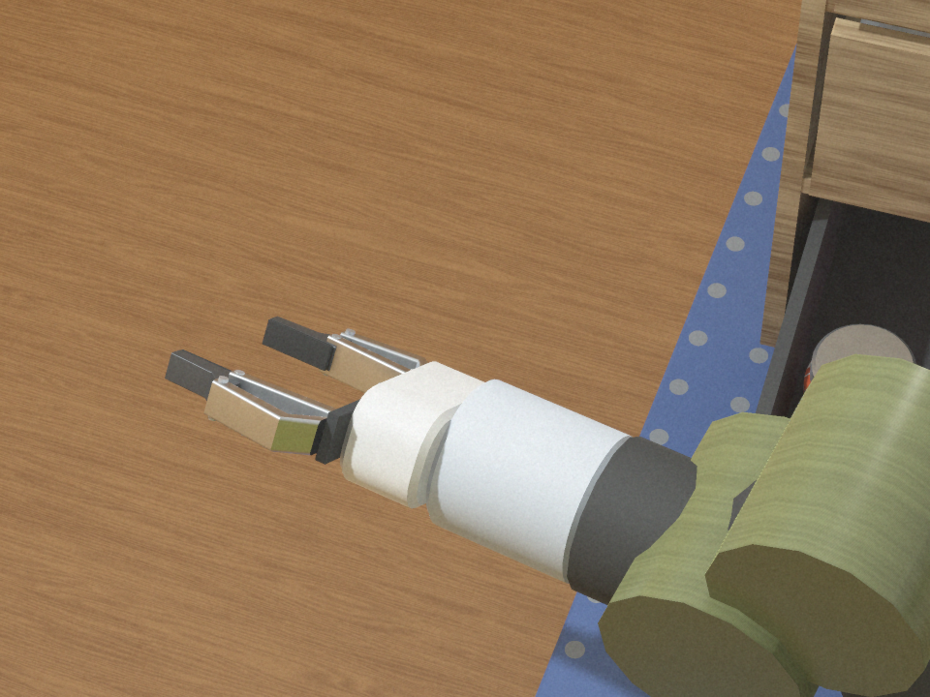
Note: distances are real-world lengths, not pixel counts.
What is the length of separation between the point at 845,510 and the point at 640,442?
0.140m

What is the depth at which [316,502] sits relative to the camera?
2649mm

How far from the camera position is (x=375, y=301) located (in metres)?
2.782

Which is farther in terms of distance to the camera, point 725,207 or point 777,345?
point 725,207

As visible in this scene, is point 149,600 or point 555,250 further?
point 555,250

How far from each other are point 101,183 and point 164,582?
1.549 feet

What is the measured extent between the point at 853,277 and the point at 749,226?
7.8 centimetres

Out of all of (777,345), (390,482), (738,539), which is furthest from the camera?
(777,345)

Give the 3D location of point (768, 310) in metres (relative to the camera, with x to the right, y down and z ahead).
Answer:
(0.174, -0.022, 1.650)

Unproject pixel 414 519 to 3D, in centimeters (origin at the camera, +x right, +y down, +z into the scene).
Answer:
(-4.7, 15.7, 263.7)

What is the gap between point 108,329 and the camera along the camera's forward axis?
2.766 meters

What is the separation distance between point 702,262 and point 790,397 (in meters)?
1.192

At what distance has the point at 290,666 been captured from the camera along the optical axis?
2549 mm

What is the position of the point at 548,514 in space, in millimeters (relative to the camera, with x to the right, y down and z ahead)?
(36, 71, 1237)

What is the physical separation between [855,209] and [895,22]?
1.024 feet

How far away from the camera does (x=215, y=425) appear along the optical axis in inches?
106.30

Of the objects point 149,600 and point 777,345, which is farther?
point 149,600

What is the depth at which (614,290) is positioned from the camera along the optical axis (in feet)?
9.141

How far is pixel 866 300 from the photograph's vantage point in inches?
66.03

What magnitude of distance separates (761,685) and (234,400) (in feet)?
0.845

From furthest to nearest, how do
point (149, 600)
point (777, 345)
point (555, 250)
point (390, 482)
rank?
1. point (555, 250)
2. point (149, 600)
3. point (777, 345)
4. point (390, 482)

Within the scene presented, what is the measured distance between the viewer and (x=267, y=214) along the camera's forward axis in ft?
9.337

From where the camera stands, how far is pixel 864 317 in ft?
5.480
